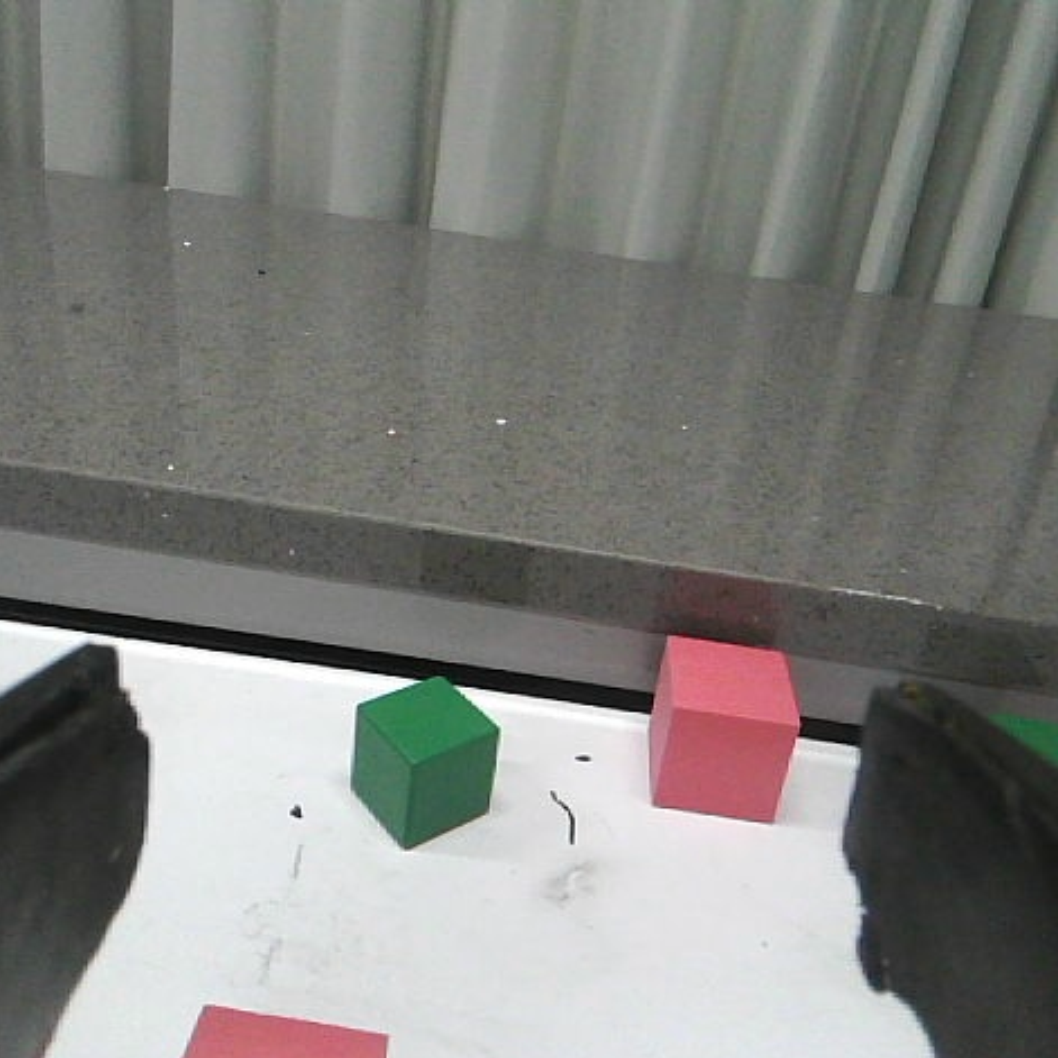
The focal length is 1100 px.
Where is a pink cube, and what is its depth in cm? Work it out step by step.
Pixel: (724, 717)
Edges: (710, 811), (737, 647)
Apparent size = √((737 - 710)² + (811 - 647)²) = 166 px
True size ≈ 8.0 cm
Depth = focal length × true size / apparent size = 1100 × 8.0 / 166 = 53.0 cm
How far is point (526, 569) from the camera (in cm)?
56.8
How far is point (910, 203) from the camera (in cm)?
110.6
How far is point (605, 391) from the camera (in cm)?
76.9
